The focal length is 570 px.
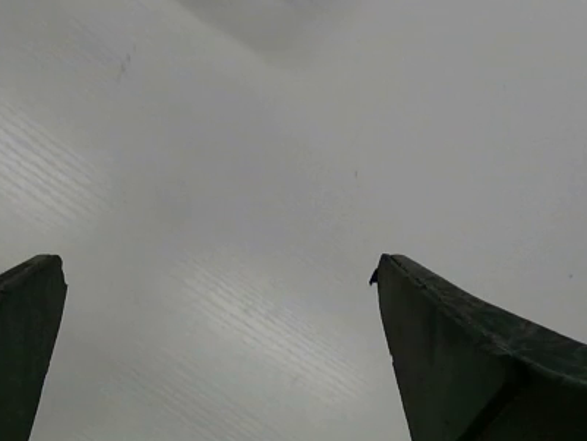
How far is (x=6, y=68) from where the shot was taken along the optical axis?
1.050 ft

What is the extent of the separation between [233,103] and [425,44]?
0.579 feet

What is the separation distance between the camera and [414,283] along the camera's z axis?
0.12m

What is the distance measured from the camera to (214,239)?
0.38m

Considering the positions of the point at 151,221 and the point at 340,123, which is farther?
the point at 340,123

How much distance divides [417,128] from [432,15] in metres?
0.10

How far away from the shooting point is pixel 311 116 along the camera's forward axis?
0.41 m

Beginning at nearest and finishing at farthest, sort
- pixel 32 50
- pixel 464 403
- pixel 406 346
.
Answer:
pixel 464 403 → pixel 406 346 → pixel 32 50

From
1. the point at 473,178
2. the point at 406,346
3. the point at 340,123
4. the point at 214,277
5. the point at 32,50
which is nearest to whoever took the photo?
the point at 406,346

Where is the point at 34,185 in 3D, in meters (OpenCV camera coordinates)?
(-0.153, -0.021, 0.326)

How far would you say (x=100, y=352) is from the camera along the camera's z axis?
340mm

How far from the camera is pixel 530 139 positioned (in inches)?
20.18

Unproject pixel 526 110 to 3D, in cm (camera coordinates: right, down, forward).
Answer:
(20.1, -9.6, 51.1)

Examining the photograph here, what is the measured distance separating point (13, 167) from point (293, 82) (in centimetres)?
19.7

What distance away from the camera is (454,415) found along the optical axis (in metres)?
0.10

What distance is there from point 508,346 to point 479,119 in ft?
1.40

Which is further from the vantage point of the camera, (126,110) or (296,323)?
(296,323)

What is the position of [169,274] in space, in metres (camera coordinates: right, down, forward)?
(-0.080, 0.034, 0.361)

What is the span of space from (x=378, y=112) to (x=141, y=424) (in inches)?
10.90

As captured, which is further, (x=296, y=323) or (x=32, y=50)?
(x=296, y=323)

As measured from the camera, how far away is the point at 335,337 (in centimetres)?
41.5

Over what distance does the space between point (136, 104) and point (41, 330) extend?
0.817 feet

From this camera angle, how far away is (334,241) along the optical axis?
41.8 centimetres
